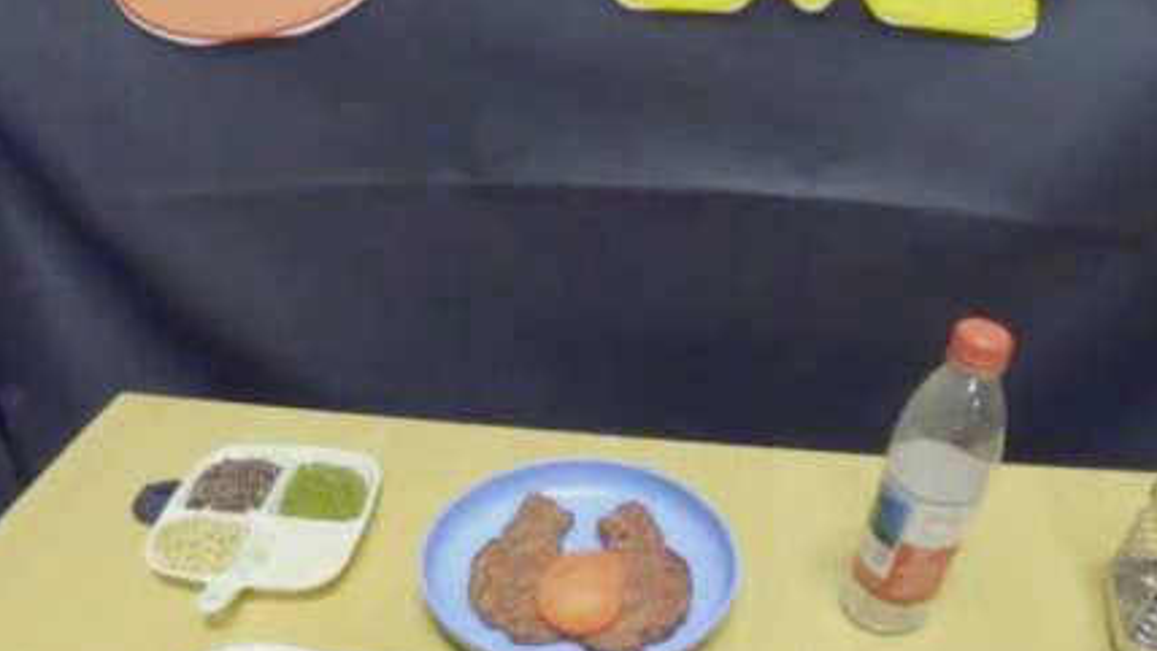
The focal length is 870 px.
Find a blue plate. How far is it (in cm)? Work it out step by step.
Location: (590, 482)
Edges: (423, 572), (736, 572)
Span in the image = 736 - 423 = 313 px
True span ≈ 20.3 cm
Depth = focal length · true span / span in the image = 870 · 20.3 / 313 = 56.4 cm
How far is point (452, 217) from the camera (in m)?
0.73
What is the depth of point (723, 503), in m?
0.64
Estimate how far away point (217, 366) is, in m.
0.83
